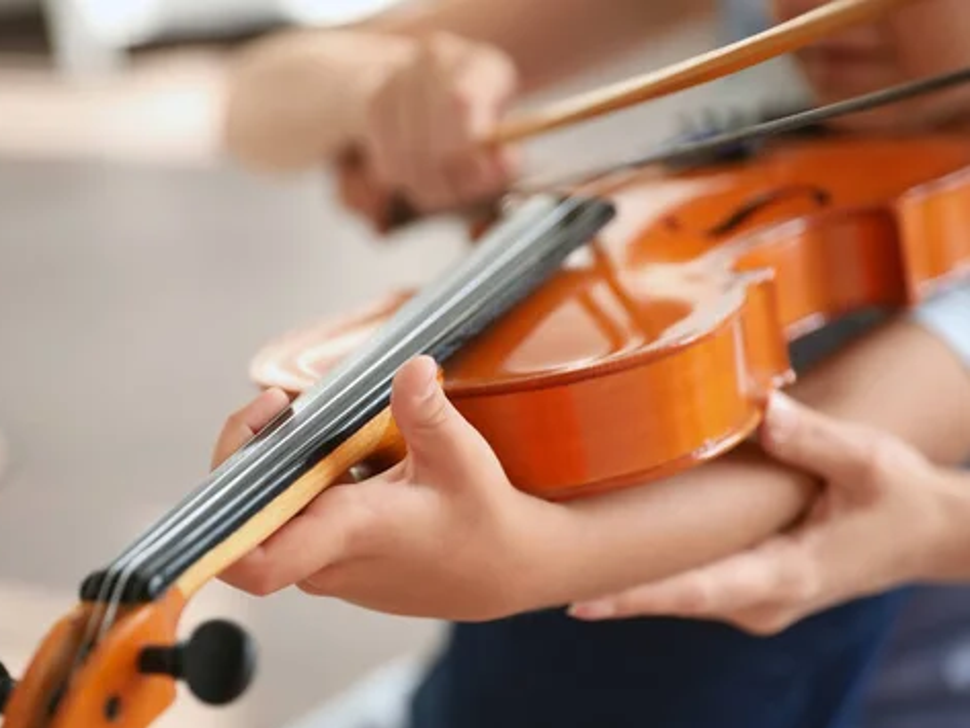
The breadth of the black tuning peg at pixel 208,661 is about two centimetres.
